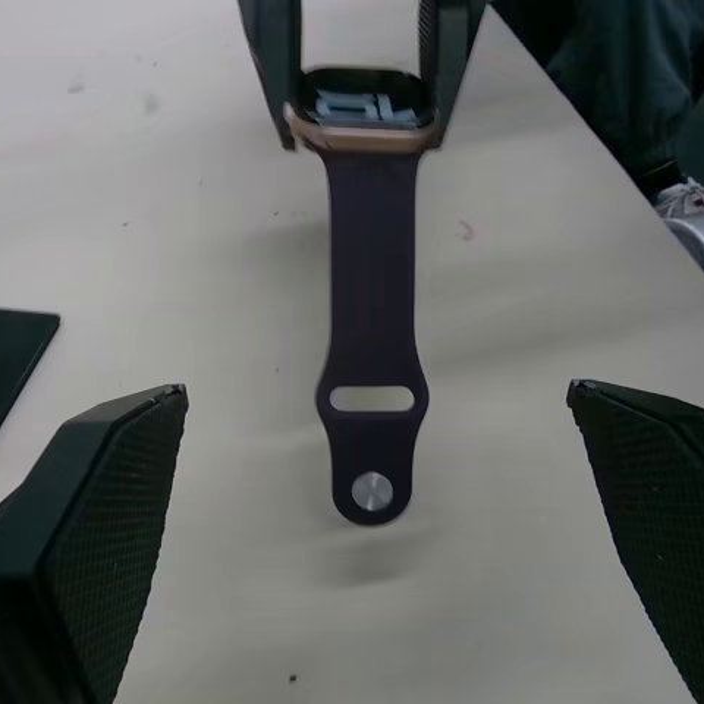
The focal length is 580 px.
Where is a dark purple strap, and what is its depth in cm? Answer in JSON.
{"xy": [371, 352], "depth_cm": 13.7}
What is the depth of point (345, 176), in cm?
13.7
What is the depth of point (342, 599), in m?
0.14
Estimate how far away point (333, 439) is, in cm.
13.8
